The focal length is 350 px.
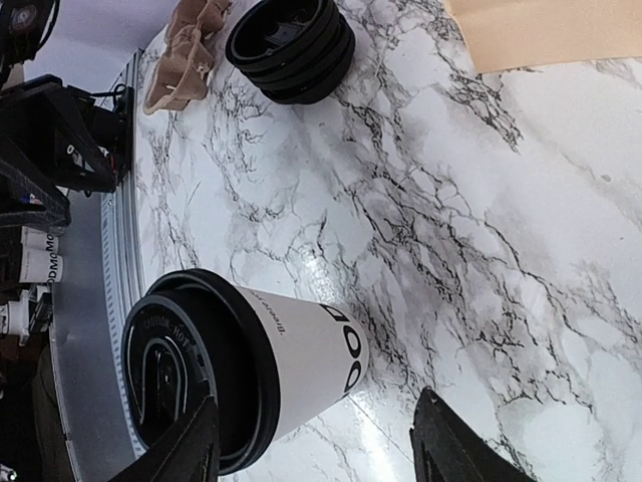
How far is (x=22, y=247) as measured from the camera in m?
0.55

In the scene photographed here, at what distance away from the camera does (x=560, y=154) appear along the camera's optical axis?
0.16 m

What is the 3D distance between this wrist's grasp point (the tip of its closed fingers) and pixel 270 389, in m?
0.03

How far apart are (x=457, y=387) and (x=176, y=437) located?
0.16 meters

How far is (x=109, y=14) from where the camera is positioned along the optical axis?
1.582 feet

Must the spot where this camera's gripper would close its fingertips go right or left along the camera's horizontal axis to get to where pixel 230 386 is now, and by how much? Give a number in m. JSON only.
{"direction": "left", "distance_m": 0.029}

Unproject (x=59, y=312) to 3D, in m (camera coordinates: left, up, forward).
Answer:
(0.559, -0.164, 0.612)

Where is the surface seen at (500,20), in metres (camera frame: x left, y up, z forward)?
(-0.099, 0.115, 0.139)

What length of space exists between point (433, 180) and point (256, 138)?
16.7 cm

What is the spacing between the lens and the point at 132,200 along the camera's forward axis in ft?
1.42

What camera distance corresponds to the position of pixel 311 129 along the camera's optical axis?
26.2cm

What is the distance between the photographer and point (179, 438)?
68 mm

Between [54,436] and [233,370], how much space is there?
3.120 ft

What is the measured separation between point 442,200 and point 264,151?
0.16 m

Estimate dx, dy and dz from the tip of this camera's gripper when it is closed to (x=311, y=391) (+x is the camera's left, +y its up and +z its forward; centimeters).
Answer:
(0.2, -1.4, 4.5)

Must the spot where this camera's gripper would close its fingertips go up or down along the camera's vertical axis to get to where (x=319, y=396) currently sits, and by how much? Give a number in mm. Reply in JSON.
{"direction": "down", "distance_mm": 20}

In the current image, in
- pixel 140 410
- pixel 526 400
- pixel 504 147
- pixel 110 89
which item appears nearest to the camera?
pixel 140 410

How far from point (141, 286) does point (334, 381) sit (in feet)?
1.02

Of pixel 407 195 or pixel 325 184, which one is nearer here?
pixel 407 195

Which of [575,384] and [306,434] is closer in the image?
[575,384]

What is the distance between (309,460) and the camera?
0.705ft

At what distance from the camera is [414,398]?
0.601 feet

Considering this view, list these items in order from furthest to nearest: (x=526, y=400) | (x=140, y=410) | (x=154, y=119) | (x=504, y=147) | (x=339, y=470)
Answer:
(x=154, y=119), (x=339, y=470), (x=504, y=147), (x=526, y=400), (x=140, y=410)

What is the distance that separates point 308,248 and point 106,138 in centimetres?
43.3

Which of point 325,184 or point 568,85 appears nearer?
point 568,85

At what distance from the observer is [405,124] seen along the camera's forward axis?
0.22 m

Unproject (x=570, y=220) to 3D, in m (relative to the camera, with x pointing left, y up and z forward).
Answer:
(-0.137, 0.010, 0.149)
